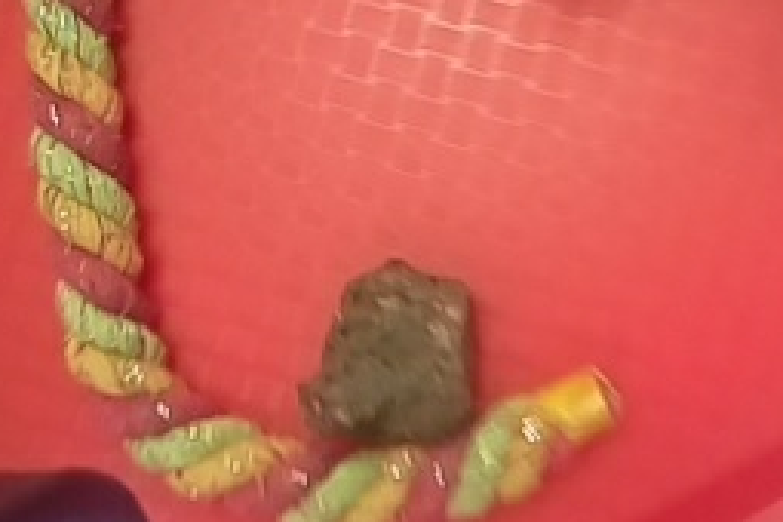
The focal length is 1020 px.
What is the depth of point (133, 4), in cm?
22.7
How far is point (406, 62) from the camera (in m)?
0.225
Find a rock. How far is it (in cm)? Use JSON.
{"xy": [394, 382], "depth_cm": 19.2}
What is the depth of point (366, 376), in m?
0.192
